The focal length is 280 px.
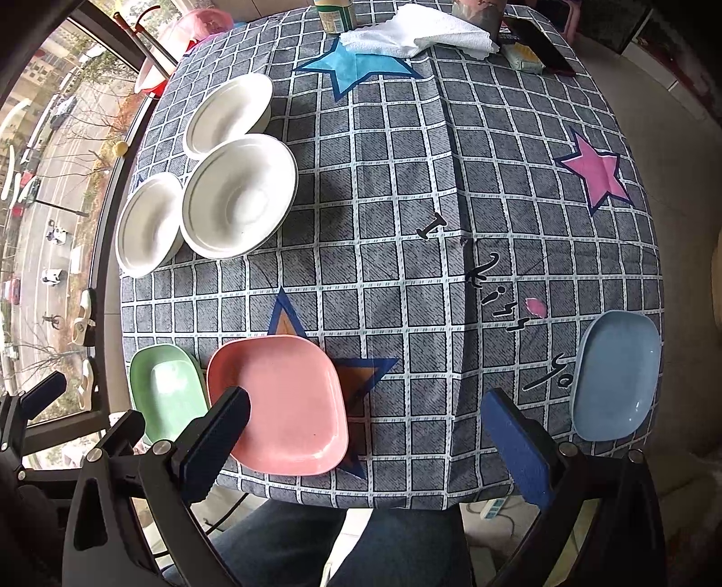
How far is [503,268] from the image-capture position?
265mm

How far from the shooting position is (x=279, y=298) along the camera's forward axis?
11.74 inches

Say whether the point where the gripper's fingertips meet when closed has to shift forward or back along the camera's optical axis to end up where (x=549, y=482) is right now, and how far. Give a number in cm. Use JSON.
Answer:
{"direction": "back", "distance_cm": 7.7}

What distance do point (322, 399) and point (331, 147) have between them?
29.0 centimetres

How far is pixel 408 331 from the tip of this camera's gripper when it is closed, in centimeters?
15.6

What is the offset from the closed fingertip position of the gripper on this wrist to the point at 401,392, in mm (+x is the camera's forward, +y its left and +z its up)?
(148, -39, -52)

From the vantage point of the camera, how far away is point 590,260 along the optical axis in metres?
0.248

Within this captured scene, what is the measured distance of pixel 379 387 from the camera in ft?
0.922

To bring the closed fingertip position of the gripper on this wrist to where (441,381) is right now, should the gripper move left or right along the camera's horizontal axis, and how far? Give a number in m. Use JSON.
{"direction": "right", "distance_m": 0.080}

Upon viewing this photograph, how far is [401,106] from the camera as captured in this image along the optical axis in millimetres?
282

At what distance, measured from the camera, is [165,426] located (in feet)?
1.088

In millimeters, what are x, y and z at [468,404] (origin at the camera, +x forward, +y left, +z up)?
(261, -109, -100)

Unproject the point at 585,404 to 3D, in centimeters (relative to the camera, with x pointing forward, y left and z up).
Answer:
(24.2, -27.2, -11.9)

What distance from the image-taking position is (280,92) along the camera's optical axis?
0.998 feet

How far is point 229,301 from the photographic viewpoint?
309 millimetres

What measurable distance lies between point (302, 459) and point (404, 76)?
511 mm

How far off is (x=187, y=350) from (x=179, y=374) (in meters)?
0.046

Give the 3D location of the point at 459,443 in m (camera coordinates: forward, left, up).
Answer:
(0.258, -0.103, -0.144)

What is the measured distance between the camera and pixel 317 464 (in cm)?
27.5

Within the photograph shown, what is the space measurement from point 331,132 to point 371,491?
430 millimetres

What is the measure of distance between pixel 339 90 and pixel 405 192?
18.6 centimetres

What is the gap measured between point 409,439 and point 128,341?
455 millimetres
